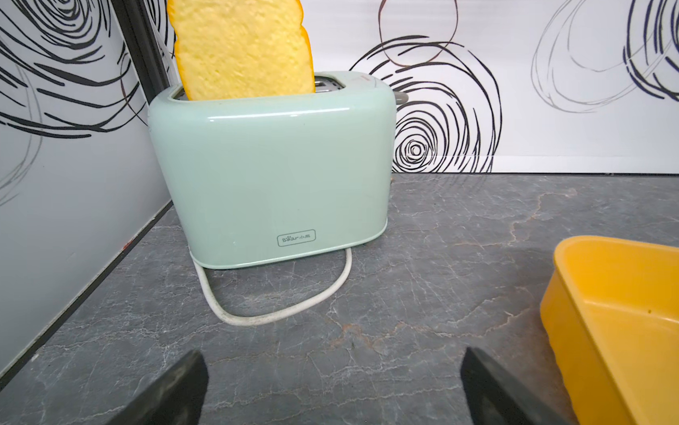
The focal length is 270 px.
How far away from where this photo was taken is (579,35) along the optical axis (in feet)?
1.386

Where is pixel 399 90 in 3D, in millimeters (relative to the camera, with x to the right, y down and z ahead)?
(102, -195, 459)

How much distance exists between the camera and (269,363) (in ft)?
0.723

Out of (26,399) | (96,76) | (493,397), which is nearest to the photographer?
(493,397)

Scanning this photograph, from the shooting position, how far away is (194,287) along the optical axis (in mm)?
280

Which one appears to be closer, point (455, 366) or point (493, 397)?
point (493, 397)

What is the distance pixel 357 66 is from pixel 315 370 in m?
0.412

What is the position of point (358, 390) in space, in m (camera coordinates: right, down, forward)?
(0.014, 0.125, 0.205)

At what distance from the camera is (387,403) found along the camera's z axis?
0.198 meters

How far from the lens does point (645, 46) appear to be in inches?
16.89

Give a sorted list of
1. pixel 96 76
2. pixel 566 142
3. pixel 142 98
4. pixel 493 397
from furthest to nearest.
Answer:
1. pixel 566 142
2. pixel 142 98
3. pixel 96 76
4. pixel 493 397

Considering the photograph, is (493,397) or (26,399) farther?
(26,399)

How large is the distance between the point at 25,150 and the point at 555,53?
2.376 feet

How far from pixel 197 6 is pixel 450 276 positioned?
32.8 cm

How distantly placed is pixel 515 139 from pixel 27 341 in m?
0.724

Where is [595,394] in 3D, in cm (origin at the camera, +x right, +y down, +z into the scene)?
(15.3, 10.2, 16.7)

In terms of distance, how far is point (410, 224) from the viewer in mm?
361

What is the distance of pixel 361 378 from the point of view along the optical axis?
0.695ft

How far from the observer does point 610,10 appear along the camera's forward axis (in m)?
0.406

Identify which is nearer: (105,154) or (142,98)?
(105,154)

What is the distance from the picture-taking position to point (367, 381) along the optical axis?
8.26 inches

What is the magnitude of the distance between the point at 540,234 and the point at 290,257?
31.1 cm

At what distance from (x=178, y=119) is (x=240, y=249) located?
0.123 m
